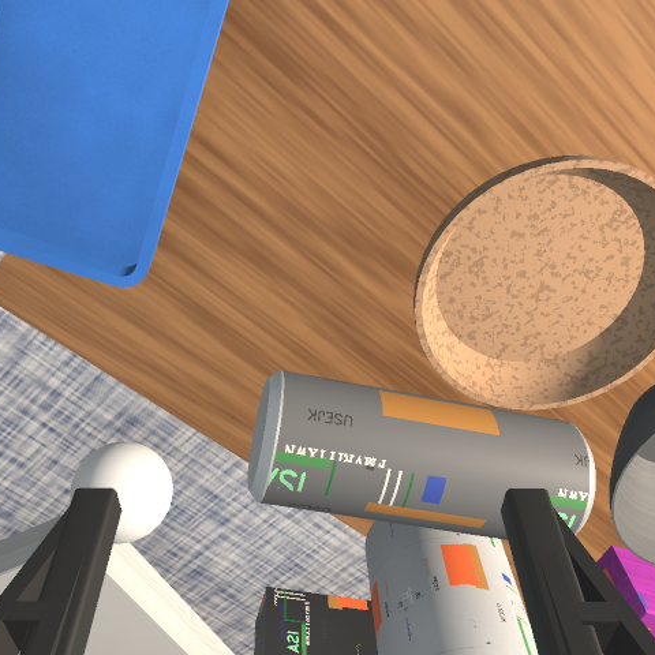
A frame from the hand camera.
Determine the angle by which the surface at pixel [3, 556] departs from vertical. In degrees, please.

0 degrees

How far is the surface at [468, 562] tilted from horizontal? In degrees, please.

90 degrees

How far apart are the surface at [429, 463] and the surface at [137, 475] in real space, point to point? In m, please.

0.118 m

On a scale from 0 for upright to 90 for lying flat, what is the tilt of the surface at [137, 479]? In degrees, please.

27 degrees

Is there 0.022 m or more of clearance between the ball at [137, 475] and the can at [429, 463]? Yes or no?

Yes

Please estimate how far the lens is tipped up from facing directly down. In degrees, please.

31 degrees

